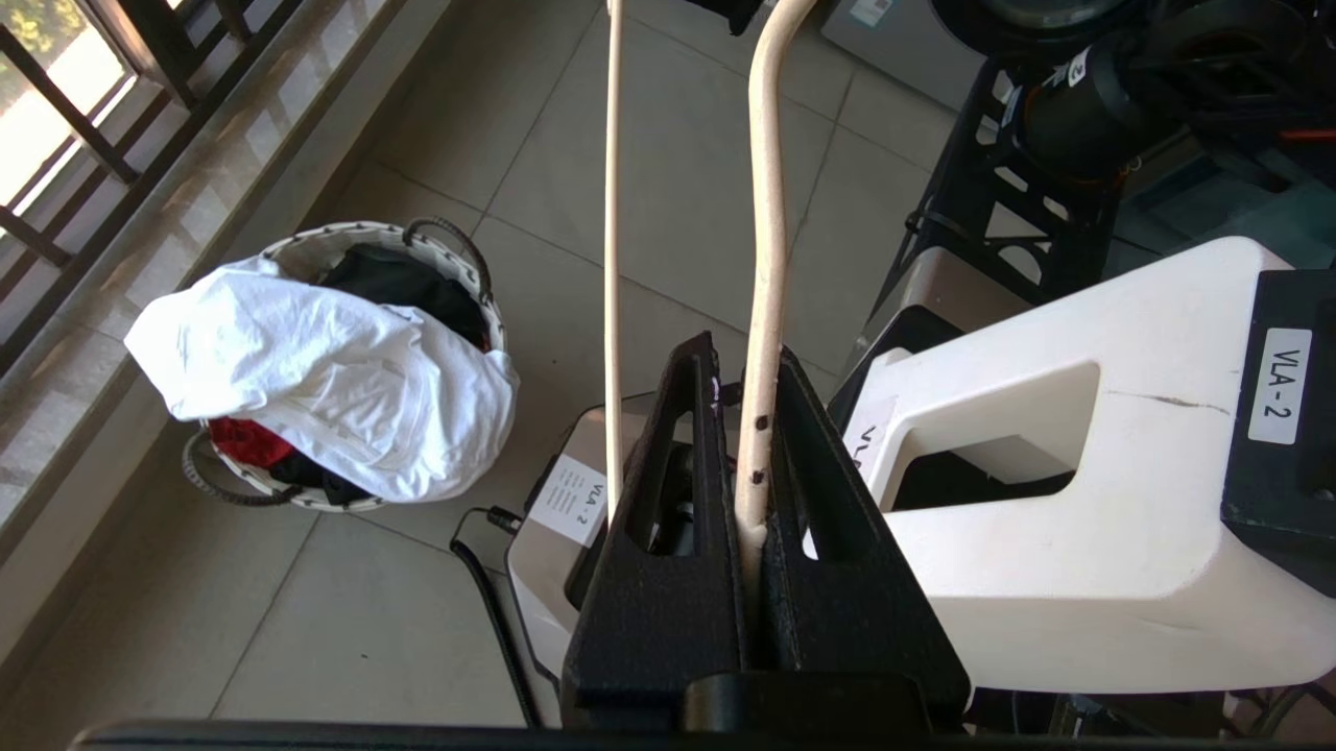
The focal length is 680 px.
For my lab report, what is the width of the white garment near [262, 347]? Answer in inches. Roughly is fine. About 7 in
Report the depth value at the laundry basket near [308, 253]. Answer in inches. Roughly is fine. About 34 in
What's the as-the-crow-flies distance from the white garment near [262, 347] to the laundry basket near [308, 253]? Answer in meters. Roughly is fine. About 0.20 m
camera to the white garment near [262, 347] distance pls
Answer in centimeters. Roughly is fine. About 73 cm
